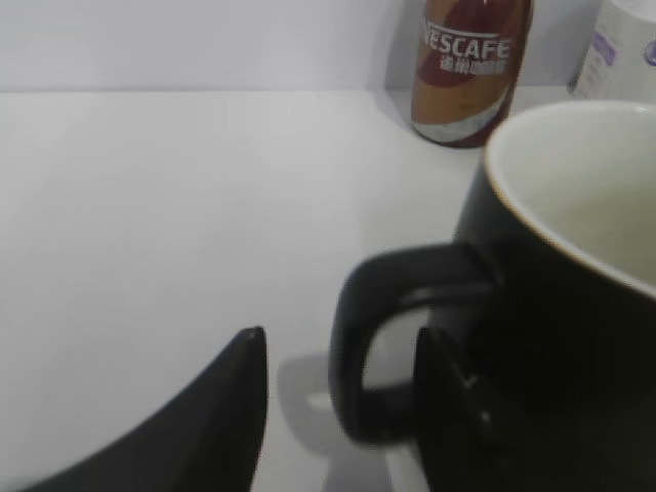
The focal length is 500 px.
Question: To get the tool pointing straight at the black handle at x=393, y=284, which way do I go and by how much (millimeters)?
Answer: right: 11; up: 26

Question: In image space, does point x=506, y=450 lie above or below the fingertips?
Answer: below

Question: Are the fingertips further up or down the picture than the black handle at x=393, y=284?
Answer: down

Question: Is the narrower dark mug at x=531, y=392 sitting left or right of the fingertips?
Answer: right

